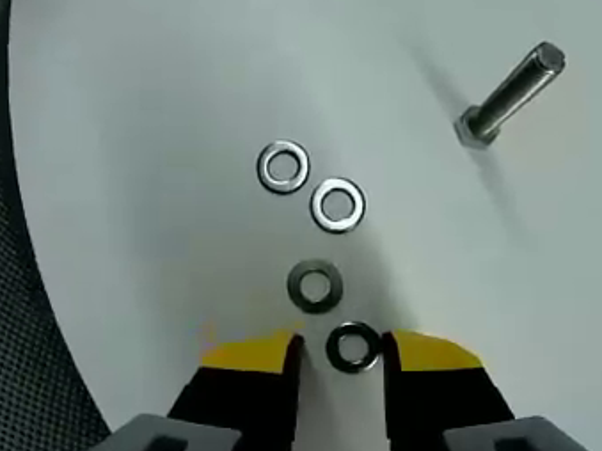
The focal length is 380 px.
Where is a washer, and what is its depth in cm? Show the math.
Pixel: (334, 185)
Endpoints: (338, 178), (338, 233)
Size in pixels = 233 - 178 = 55 px
True size ≈ 2.0 cm
Distance from the camera = focal length * true size / size in pixels = 380 * 2.0 / 55 = 13.8 cm
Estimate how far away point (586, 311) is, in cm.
12.1
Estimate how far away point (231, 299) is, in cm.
12.6
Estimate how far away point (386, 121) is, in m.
0.140
